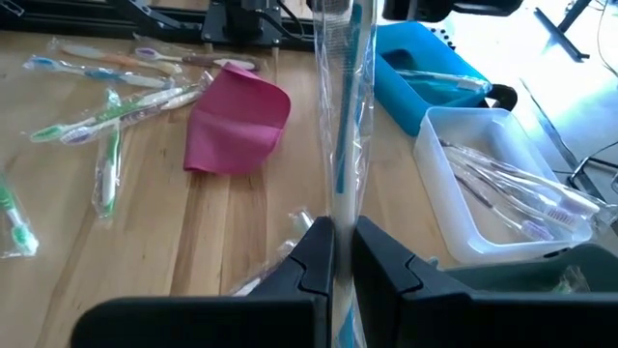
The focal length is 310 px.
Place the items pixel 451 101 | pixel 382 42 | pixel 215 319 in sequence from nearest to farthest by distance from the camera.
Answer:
1. pixel 215 319
2. pixel 451 101
3. pixel 382 42

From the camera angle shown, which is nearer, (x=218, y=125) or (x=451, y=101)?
(x=218, y=125)

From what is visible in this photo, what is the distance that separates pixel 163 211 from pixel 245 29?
0.326 meters

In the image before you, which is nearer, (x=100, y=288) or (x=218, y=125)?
(x=100, y=288)

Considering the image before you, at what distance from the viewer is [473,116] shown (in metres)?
0.406

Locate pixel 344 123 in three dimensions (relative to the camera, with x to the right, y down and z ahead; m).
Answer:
(0.009, -0.016, 0.100)

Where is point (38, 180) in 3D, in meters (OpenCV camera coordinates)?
(-0.299, 0.007, 0.333)

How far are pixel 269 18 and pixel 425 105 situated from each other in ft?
0.950

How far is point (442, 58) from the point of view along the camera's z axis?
0.494 meters

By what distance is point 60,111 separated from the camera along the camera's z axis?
1.286 ft

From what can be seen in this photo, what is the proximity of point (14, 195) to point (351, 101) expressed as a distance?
1.287 feet

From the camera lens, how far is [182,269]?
300mm

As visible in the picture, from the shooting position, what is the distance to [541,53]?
2412 mm

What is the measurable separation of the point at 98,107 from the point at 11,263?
20.6 centimetres

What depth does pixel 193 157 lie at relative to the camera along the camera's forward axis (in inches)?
13.88

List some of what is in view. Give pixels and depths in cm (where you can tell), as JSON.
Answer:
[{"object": "clear bin", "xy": [492, 184]}, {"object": "blue bin", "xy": [435, 78], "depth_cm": 45.9}, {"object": "blue toothbrush", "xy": [344, 106], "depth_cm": 10.0}]

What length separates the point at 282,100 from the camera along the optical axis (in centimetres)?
42.2

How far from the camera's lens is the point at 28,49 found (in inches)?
17.74
